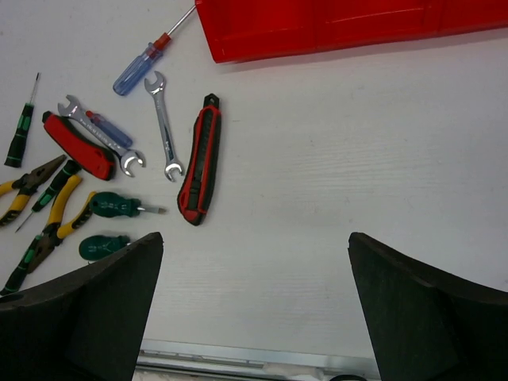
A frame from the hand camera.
What is the current distance between the fingertips and the small screwdriver near [144, 63]?
=> about 35.8 centimeters
Where's the silver wrench near [73, 111] relative to the claw, left or right?
=> left
How far do the arm's fingertips sit from the red-black handled cutter near [196, 192]?
=> about 23.3 centimeters
Determine if the end effector, advanced 60 centimeters along its pointing direction, would still be short of the silver wrench near [73, 111]. (Y/N)
=> N
